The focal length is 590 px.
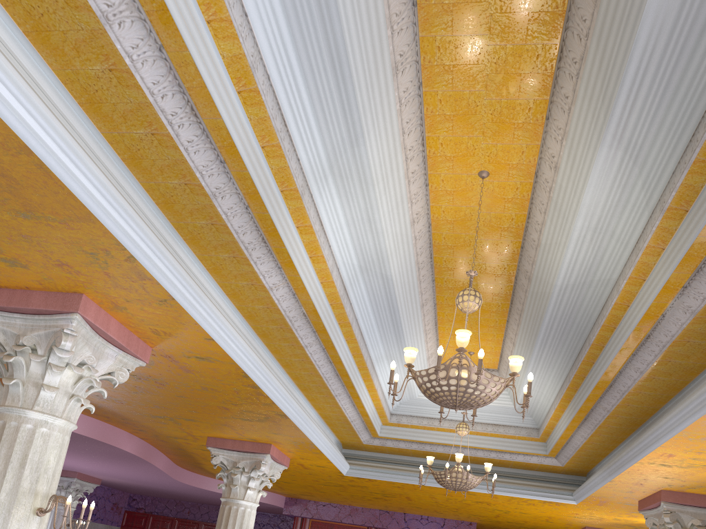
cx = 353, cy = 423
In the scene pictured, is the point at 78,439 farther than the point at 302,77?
Yes

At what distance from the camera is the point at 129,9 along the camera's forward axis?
2699mm

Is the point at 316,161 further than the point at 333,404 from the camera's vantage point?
No

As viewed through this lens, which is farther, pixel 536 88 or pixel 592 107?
pixel 536 88

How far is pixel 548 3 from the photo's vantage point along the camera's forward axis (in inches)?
137

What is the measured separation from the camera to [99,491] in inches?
684

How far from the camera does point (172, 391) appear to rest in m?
6.77

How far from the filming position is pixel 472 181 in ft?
16.6

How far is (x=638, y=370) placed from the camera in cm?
564

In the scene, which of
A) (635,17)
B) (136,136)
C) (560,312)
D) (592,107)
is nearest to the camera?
(635,17)

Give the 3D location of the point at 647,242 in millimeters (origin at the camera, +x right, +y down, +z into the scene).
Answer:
(2083, -1278, 4182)

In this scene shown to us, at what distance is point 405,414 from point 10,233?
7129mm

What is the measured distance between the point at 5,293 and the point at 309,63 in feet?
9.29

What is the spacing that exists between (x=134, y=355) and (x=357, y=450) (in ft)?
21.0

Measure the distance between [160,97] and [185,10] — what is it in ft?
1.52

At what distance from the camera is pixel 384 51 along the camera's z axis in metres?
3.66

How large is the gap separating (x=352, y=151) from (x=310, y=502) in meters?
12.0

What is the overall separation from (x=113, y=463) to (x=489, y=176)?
9.44m

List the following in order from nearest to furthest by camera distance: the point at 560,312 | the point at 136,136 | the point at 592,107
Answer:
the point at 136,136, the point at 592,107, the point at 560,312

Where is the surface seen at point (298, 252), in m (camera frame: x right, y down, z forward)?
(-0.44, -1.40, 4.84)

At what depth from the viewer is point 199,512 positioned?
60.3ft

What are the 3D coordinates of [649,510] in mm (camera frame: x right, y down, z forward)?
(4264, 1263, 8501)

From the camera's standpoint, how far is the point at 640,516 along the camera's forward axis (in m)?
10.1
